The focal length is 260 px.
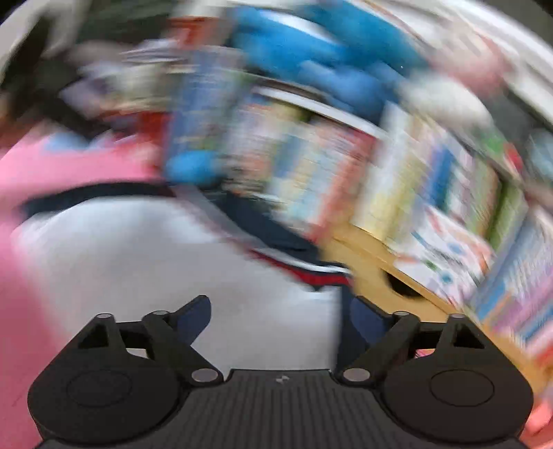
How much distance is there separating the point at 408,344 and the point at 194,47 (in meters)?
0.517

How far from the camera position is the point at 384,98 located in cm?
33.1

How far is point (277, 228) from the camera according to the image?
363 mm

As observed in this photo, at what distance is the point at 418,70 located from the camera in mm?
315

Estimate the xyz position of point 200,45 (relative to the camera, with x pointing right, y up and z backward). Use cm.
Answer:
(-14.5, 34.7, -35.2)

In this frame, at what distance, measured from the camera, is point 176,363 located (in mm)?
60

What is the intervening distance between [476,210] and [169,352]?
422 millimetres

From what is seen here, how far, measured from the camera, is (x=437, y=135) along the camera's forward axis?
1.044ft

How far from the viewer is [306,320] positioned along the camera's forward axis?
0.783 ft

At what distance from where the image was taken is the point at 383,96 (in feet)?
1.076

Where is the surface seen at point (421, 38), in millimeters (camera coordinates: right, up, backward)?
(230, 331, -284)

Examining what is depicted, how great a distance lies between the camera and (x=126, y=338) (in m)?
0.076

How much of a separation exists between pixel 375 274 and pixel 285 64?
0.348 m

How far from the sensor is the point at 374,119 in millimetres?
355

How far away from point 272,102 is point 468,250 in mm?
362

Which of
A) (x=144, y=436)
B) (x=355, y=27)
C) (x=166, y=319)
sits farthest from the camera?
(x=355, y=27)

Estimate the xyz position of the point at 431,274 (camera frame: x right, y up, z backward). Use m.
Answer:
(0.201, -0.046, -0.308)

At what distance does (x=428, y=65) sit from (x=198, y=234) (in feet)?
1.487

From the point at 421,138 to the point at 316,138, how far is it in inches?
6.44

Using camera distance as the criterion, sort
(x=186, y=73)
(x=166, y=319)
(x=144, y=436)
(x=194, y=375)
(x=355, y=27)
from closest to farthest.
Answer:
1. (x=144, y=436)
2. (x=194, y=375)
3. (x=166, y=319)
4. (x=355, y=27)
5. (x=186, y=73)

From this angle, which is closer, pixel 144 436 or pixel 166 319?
pixel 144 436

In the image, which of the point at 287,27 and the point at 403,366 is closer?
the point at 403,366
